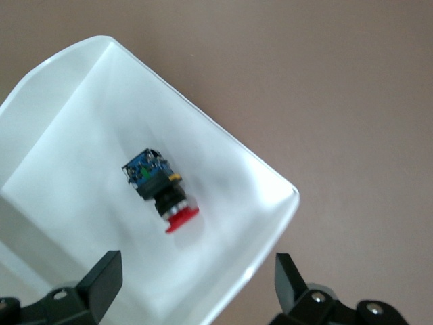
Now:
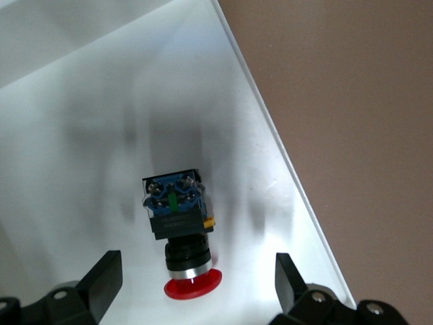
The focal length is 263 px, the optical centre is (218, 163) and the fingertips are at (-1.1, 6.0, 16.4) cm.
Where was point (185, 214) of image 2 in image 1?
[155, 177]
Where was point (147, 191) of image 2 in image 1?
[127, 174]
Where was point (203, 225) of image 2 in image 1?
[168, 178]
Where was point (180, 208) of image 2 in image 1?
[151, 174]
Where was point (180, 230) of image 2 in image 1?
[156, 187]
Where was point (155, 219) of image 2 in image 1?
[139, 188]
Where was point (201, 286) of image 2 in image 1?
[186, 215]
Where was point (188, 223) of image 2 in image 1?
[159, 182]
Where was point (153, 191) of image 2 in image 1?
[131, 172]
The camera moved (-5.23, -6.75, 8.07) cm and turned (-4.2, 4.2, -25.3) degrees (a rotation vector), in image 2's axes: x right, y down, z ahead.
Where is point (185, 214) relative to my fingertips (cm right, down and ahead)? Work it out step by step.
In image 1: (155, 177)
Lens distortion: small
Corrected for the turn = (155, 177) rotated by (4.2, -4.2, 25.3) degrees = (139, 125)
Disparity in y = 125 - 214 = -89 px
Pixels from centre = 125 - 163 = -38 px
Depth = (focal length × move down - pixels from centre × move ahead) / disparity = (263 × (-6.75) - (-38) × 8.07) / (-89) = (-1775.25 - (-306.66)) / (-89) = -1468.59 / (-89) = 16.5 cm
Right of the camera = (x - centre x) × depth / focal length = (185 - 218) × 16.5 / 263 = -2.1 cm
Down from the camera = (y - centre y) × depth / focal length = (214 - 163) × 16.5 / 263 = 3.2 cm
Offset = (right, down, depth) - fingertips = (-2.1, 3.2, 16.5) - (-1.1, 6.0, 16.4) = (-1.0, -2.8, 0.1) cm
Between the fingers? no
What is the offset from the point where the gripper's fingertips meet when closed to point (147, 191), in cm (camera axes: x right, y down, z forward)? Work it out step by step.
In image 1: (127, 174)
Lens distortion: small
Corrected for the turn = (127, 174) rotated by (4.2, -4.2, 25.3) degrees = (113, 110)
Disparity in y = 110 - 191 = -81 px
Pixels from centre = 110 - 163 = -53 px
Depth = (focal length × move down - pixels from centre × move ahead) / disparity = (263 × (-6.75) - (-53) × 8.07) / (-81) = (-1775.25 - (-427.71)) / (-81) = -1347.54 / (-81) = 16.6 cm
Right of the camera = (x - centre x) × depth / focal length = (147 - 218) × 16.6 / 263 = -4.5 cm
Down from the camera = (y - centre y) × depth / focal length = (191 - 163) × 16.6 / 263 = 1.8 cm
Offset = (right, down, depth) - fingertips = (-4.5, 1.8, 16.6) - (-1.1, 6.0, 16.4) = (-3.4, -4.2, 0.2) cm
Between the fingers? no
